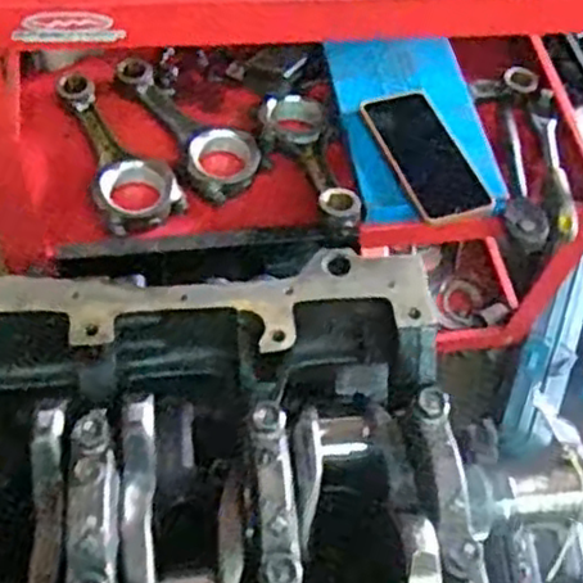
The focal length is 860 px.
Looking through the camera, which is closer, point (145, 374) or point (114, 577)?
point (114, 577)

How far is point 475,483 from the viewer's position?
0.552m

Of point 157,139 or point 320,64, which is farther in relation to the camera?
point 157,139

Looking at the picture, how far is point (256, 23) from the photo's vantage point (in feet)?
2.080

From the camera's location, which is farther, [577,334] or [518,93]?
[577,334]

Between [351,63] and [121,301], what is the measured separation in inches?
20.74

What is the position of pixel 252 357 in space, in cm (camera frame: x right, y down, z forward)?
(-2.5, 4.2, 55.8)

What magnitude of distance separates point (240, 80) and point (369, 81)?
16.5 centimetres

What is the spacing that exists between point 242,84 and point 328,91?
0.124 metres

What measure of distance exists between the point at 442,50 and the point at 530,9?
0.322m

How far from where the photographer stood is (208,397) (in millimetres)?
644

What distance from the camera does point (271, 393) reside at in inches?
22.13

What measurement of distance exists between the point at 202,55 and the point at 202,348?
533 mm

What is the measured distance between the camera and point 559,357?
118.1 centimetres

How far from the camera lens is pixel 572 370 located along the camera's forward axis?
1.210m

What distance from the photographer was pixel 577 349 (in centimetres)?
123.8

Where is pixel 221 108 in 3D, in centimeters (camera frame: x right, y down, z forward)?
(-8.3, -21.6, 100.4)

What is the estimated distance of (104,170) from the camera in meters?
0.888

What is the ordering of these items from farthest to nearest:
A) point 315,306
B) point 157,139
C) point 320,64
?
point 157,139 > point 320,64 > point 315,306

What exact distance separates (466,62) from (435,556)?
2.496ft

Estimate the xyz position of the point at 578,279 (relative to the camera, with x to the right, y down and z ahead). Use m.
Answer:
(0.407, -0.017, 1.217)

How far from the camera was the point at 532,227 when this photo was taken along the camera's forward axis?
2.844 ft

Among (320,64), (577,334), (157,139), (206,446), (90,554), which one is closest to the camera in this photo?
(90,554)
